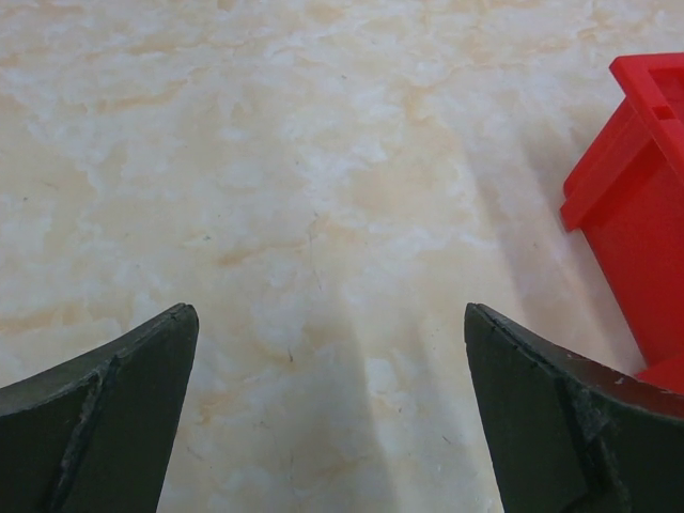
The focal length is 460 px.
The point at (564, 255): how much farther than the point at (409, 481)? A rough figure will do. -> 6 centimeters
How far back from the lens is the point at (313, 424)? A rough figure will do. -> 19 centimeters
Distance between the point at (392, 202) and the point at (207, 191) please
A rough figure will do. -> 10 centimeters
In terms of distance from the camera, does the point at (578, 144) exceed the point at (59, 230)? -> Yes
